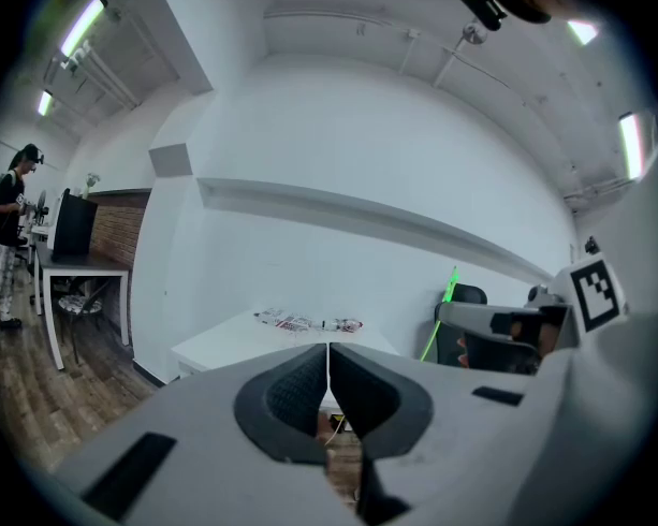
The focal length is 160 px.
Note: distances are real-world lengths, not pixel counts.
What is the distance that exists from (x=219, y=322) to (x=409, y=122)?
1.898m

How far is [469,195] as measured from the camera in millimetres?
874

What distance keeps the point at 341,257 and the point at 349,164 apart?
1.757 ft

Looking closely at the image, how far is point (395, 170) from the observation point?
839 millimetres

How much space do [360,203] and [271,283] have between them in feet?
2.296

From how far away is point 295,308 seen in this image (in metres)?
0.925

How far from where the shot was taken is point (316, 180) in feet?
2.646

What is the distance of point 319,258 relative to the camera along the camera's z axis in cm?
94.8

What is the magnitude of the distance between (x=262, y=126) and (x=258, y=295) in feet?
3.571

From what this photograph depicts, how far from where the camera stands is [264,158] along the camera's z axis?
2.613 feet

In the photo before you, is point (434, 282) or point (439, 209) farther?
point (434, 282)

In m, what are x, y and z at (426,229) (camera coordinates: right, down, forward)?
(0.666, -0.228, 0.999)

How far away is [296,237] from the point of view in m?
0.947

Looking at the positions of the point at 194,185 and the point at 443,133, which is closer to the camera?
the point at 194,185

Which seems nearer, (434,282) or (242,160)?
(242,160)

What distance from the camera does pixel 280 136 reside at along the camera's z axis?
2.654 ft

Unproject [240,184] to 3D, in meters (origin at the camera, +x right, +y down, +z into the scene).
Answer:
(-0.528, -0.476, 0.841)

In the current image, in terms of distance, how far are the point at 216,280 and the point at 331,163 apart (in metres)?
0.996

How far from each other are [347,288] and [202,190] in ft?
3.755

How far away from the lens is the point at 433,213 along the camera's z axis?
2.757 feet

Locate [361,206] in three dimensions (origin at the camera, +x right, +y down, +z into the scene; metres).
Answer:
(0.192, -0.334, 0.920)
